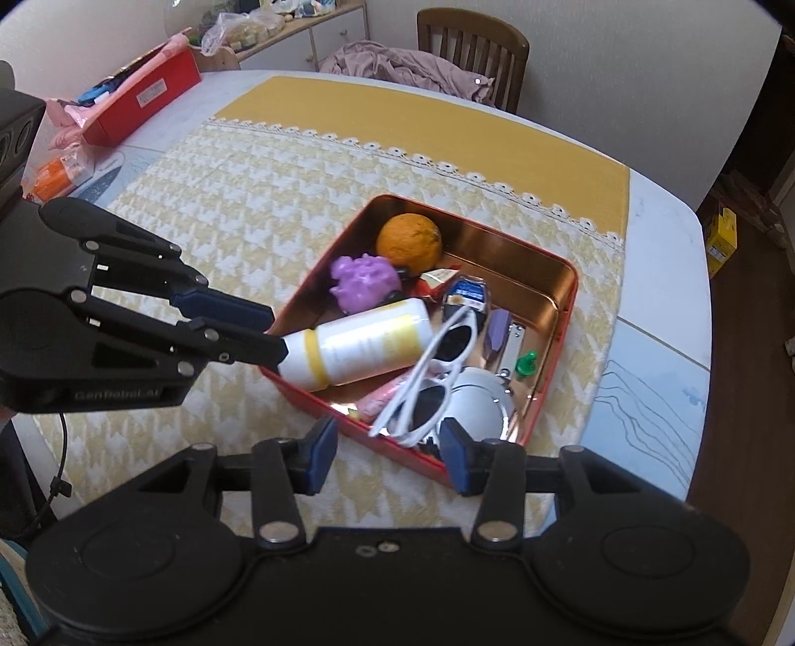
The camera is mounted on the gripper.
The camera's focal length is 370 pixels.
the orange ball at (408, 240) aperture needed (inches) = 2
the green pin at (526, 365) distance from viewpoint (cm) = 28
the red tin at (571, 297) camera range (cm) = 25
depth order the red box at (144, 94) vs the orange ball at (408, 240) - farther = red box
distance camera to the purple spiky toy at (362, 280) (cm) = 27
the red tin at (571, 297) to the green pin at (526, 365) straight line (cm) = 6
